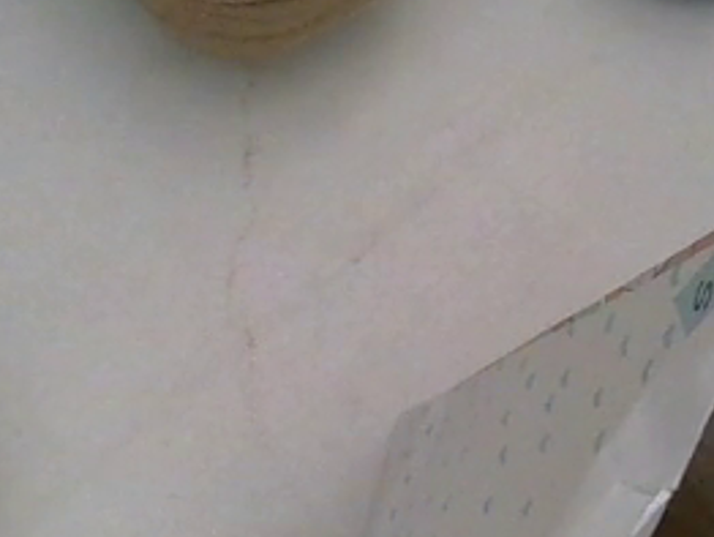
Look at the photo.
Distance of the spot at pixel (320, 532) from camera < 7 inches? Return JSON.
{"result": false}
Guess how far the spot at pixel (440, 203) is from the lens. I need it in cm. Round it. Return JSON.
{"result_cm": 37}
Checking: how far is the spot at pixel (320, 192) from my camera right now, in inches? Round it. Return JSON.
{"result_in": 14}
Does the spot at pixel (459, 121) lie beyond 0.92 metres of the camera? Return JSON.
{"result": false}
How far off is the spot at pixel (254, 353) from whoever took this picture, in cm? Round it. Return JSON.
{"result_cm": 35}
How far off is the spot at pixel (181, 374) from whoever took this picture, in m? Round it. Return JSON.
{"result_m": 0.34}
